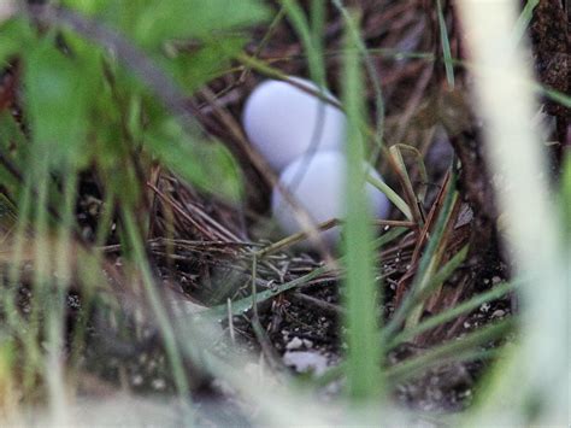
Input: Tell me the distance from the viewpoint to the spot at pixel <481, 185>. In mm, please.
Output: Approximately 328 mm
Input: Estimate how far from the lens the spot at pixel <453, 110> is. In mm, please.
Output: Approximately 331 mm
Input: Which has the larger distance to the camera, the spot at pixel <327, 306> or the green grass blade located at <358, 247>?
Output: The spot at pixel <327, 306>
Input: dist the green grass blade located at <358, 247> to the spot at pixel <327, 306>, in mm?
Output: Approximately 105 mm
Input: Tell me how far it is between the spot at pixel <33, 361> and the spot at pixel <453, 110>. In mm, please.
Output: Approximately 128 mm
